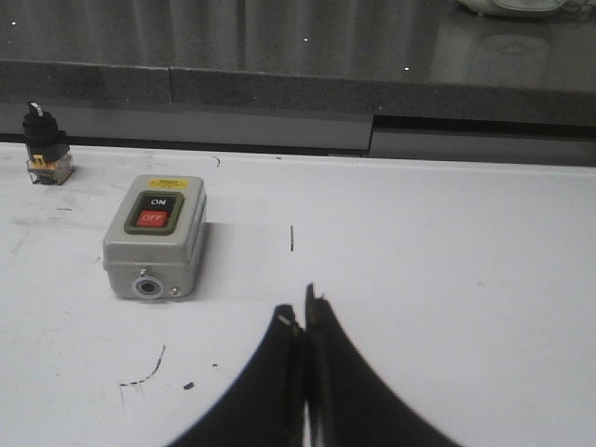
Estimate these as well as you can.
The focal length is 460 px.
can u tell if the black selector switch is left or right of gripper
Looks like left.

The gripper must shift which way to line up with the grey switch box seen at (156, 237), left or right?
Left, I think.

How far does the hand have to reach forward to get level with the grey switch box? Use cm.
18.4 cm along the approach axis.

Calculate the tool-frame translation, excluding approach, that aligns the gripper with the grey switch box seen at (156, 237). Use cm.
Shift 9.7 cm to the left and 5.2 cm down.

